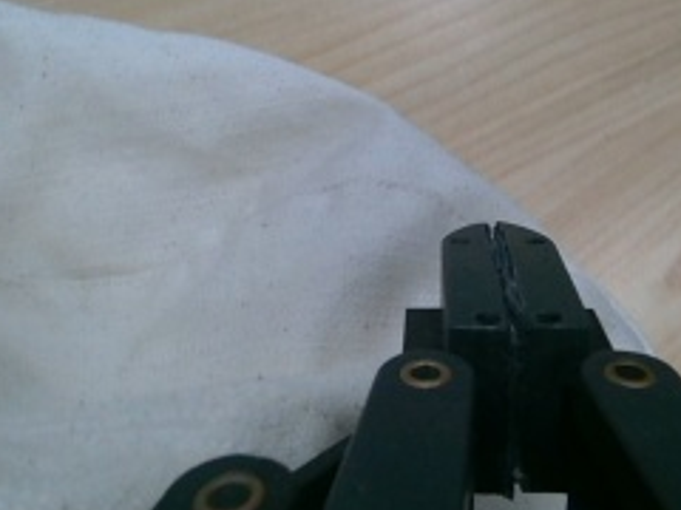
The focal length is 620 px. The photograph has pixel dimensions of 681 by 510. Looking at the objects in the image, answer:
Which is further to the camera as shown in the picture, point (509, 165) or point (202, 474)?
point (509, 165)

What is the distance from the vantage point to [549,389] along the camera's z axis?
0.077 metres

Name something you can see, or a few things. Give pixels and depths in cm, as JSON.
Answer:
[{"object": "white cloth cap", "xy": [86, 273], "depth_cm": 18.2}]

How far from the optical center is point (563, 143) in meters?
0.187

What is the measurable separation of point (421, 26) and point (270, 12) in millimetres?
55

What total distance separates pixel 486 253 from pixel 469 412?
0.042 metres

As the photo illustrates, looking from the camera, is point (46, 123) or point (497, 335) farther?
point (46, 123)

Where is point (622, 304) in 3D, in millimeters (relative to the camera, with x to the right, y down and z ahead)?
(78, 14, 161)

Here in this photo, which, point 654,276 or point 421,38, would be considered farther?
point 421,38

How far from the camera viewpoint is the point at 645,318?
15.8 cm

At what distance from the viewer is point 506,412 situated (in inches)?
3.12

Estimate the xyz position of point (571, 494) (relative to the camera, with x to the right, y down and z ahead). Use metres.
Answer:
(0.030, 0.031, 0.076)

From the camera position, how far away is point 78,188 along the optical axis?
0.627 feet

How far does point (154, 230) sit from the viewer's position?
7.28 inches

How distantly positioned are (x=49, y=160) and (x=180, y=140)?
0.039 m

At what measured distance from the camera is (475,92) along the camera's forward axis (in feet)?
0.658

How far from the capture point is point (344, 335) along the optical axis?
16.3 cm

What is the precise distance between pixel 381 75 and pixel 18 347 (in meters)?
0.133
